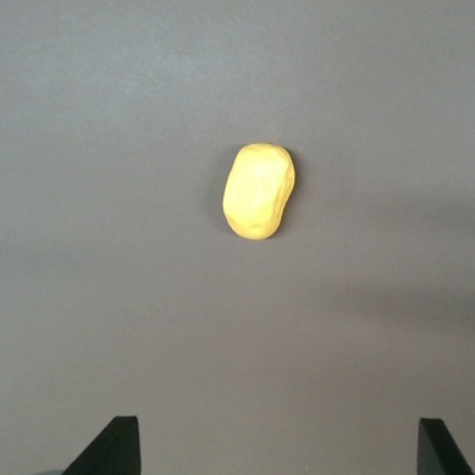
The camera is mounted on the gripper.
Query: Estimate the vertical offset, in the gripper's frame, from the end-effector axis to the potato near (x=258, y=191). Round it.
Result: Move the gripper 11 cm up.
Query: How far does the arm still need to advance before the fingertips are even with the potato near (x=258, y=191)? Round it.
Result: It's 29 cm.
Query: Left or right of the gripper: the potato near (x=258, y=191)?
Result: Going by the photo, left.
